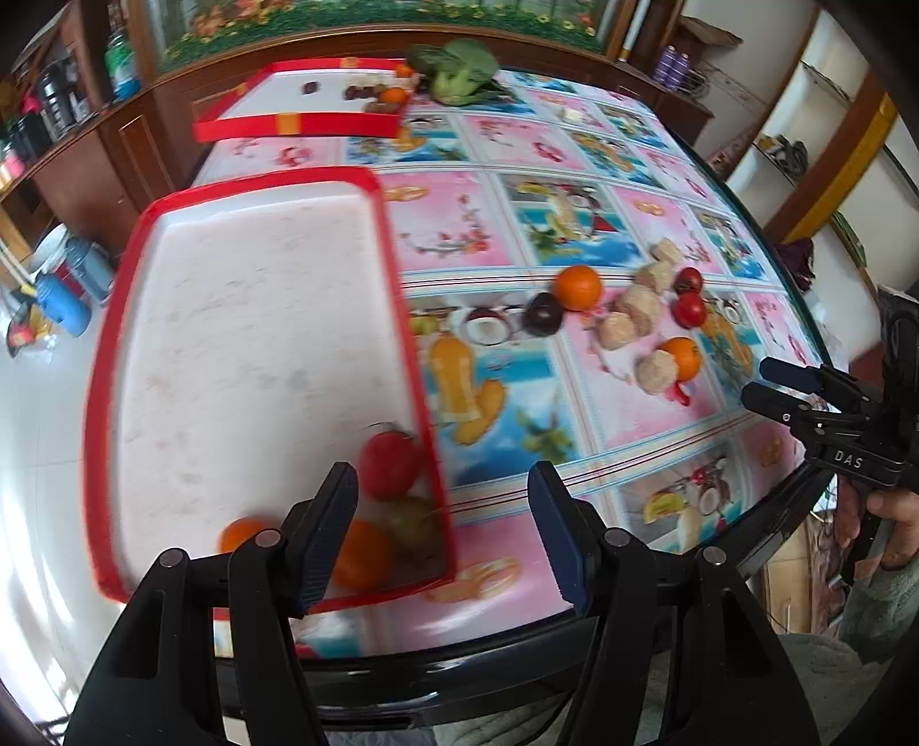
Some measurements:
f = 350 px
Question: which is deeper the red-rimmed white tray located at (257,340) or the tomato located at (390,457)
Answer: The red-rimmed white tray.

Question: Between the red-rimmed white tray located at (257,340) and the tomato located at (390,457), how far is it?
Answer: Approximately 0.115 m.

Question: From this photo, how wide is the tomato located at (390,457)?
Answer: Approximately 0.029 m.

